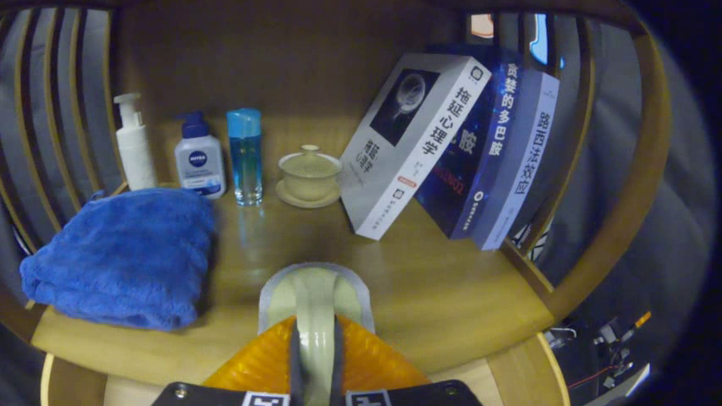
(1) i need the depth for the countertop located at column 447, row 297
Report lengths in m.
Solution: Depth: 0.249 m.
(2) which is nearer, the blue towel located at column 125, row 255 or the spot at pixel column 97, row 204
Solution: The blue towel located at column 125, row 255 sits closer.
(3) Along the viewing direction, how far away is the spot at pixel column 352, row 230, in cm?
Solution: Maybe 32.9 cm.
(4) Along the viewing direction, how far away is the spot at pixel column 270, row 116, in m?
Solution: Close to 0.365 m.
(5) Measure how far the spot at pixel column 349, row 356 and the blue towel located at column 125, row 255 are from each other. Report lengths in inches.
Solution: I'd say 7.4 in.
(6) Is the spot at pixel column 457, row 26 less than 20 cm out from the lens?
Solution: No
